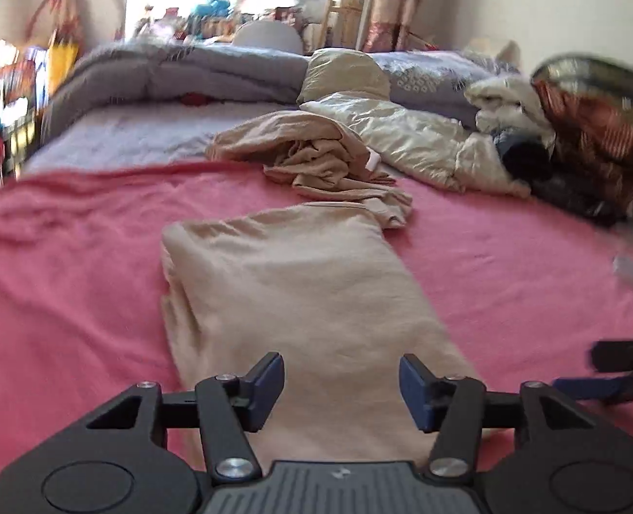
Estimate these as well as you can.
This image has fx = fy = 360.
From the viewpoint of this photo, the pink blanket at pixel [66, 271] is 280 mm away.
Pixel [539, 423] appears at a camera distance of 66 mm.
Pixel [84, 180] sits 427 mm from the camera.
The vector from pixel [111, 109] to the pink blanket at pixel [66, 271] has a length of 739 mm.
